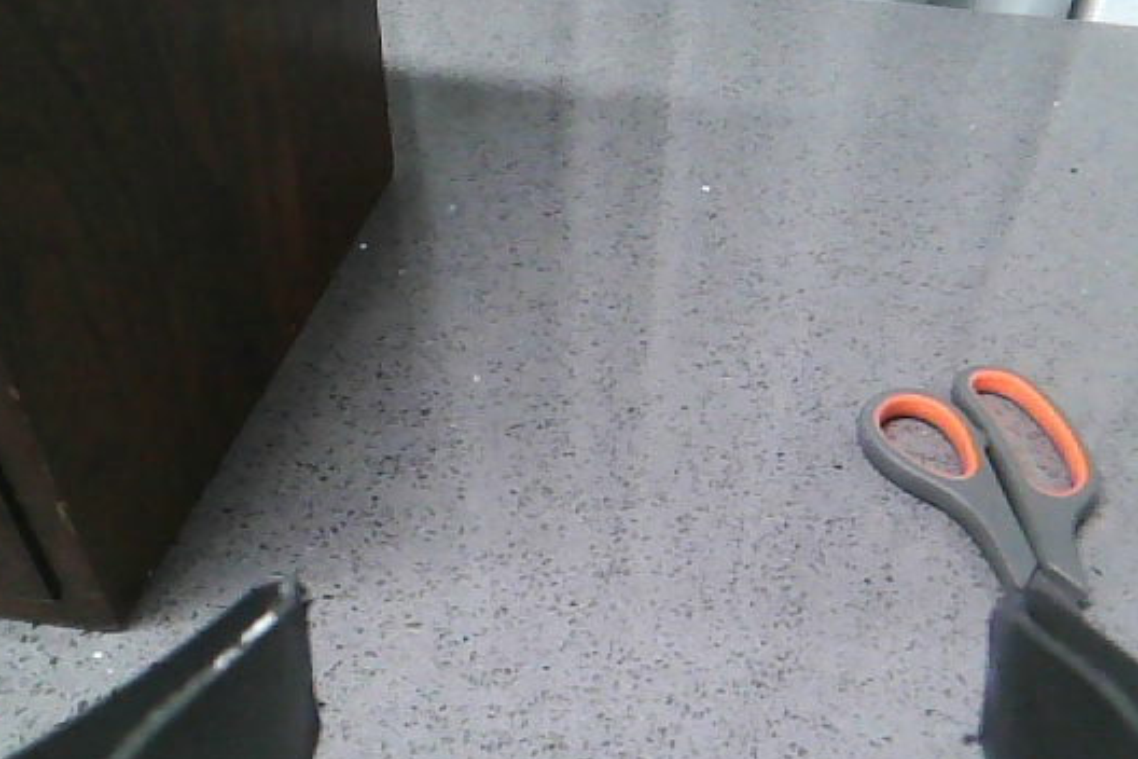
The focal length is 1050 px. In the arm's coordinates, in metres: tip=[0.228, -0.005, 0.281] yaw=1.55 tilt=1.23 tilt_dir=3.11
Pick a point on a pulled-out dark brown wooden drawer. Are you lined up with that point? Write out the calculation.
Pulled-out dark brown wooden drawer: at (179, 123)
Spot straight below the gripper: below the picture
Gap right in the picture ≈ -0.127 m
Gap up in the picture ≈ 0.198 m
Picture right, in the arm's axes = (cos(yaw), sin(yaw)) = (cos(1.55), sin(1.55)) = (0.021, 1.000)
Picture up, in the arm's axes = (-sin(yaw), cos(yaw)) = (-1.000, 0.021)
Move = gap right × picture right + gap up × picture up = -0.127 × (0.021, 1.000) + 0.198 × (-1.000, 0.021) = (-0.201, -0.123) m
Target = tip + move = (0.228, -0.005) + (-0.201, -0.123) = (0.027, -0.128) m
Length of the move = √((-0.201)² + (-0.123)²) = 0.236 m
Lined up (within 0.02 m)? 0.236 ≥ 0.02, so no
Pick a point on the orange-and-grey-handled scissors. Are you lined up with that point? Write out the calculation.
Orange-and-grey-handled scissors: at (1024, 522)
Spot straight below the gripper: below the picture
Gap right in the picture ≈ 0.124 m
Gap up in the picture ≈ 0.163 m
Picture right, in the arm's axes = (cos(yaw), sin(yaw)) = (cos(1.55), sin(1.55)) = (0.021, 1.000)
Picture up, in the arm's axes = (-sin(yaw), cos(yaw)) = (-1.000, 0.021)
Move = gap right × picture right + gap up × picture up = 0.124 × (0.021, 1.000) + 0.163 × (-1.000, 0.021) = (-0.160, 0.127) m
Target = tip + move = (0.228, -0.005) + (-0.160, 0.127) = (0.068, 0.122) m
Length of the move = √((-0.160)² + 0.127²) = 0.204 m
Lined up (within 0.02 m)? 0.204 ≥ 0.02, so no
